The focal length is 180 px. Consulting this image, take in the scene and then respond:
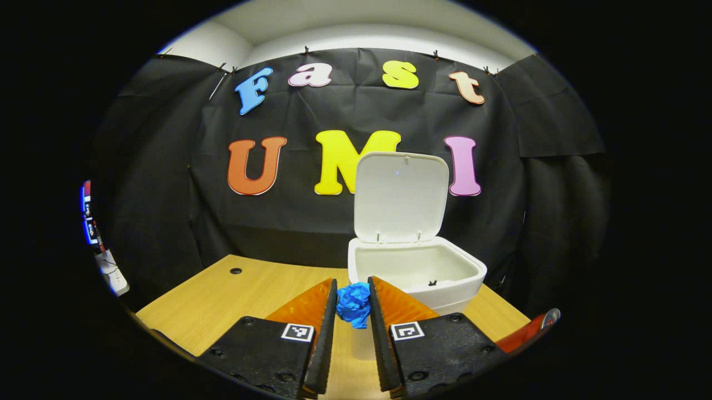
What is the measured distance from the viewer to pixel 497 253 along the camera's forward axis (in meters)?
0.659

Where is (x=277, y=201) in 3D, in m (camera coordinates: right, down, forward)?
(-0.339, -0.012, 0.738)

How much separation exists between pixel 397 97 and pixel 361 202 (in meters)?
0.743

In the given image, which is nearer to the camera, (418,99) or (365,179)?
(365,179)

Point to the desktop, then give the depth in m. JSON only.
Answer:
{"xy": [222, 300], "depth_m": 0.370}

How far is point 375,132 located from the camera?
743 mm

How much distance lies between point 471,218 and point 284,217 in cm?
84.3

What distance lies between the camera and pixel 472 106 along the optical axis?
64.5 cm

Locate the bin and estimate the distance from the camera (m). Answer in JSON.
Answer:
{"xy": [416, 278], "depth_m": 0.378}

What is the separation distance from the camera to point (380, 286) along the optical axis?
126mm

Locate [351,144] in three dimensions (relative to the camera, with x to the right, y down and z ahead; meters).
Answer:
(-0.009, -0.299, 0.744)

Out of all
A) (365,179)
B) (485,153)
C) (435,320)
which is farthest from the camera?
(485,153)

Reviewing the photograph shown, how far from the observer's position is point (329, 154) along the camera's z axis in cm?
74.4

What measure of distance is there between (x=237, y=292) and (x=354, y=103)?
1.029 metres

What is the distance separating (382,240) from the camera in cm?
37.2

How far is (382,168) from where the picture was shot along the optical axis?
0.339 meters

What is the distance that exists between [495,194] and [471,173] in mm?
184

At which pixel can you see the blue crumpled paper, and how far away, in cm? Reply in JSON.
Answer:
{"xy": [354, 303], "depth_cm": 11.6}

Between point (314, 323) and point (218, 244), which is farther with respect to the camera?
point (218, 244)

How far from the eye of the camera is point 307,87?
713 mm
